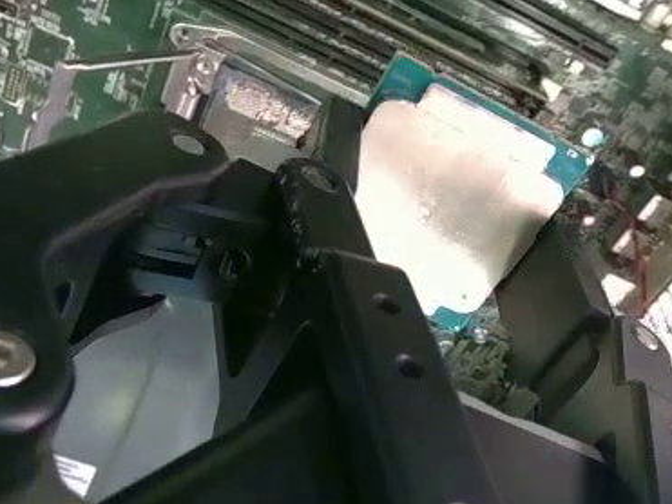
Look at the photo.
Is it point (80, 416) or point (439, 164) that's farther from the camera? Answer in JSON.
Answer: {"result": "point (80, 416)"}
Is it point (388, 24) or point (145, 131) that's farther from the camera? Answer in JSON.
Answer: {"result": "point (388, 24)"}
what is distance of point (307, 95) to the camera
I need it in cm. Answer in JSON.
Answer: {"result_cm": 28.3}
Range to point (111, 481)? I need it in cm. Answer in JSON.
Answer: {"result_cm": 26.4}
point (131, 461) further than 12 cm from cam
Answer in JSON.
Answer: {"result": true}
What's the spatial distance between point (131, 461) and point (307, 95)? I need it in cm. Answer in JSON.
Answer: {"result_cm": 15.3}
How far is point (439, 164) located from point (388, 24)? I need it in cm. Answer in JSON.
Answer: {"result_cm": 14.4}
